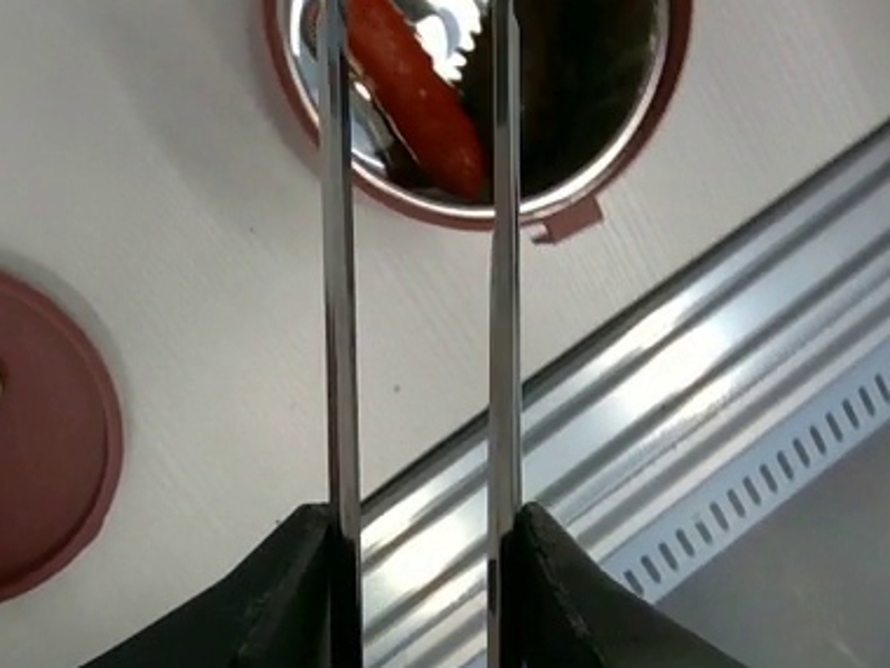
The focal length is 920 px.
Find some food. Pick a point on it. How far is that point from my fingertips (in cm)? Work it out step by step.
Where the fingertips would meet: pixel (420, 522), depth ≈ 14.9 cm
Food: pixel (427, 108), depth ≈ 35.1 cm
Forward = object depth − fingertip depth = 35.1 − 14.9 = 20.2 cm
Right of the fingertips ≈ 0.4 cm
Down from the fingertips ≈ -13.2 cm
Total distance = √(forward² + right² + down²) = √(20.2² + 0.4² + (-13.2)²) = 24.1 cm
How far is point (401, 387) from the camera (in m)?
0.411
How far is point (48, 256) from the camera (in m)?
0.362
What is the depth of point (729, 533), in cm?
47.2
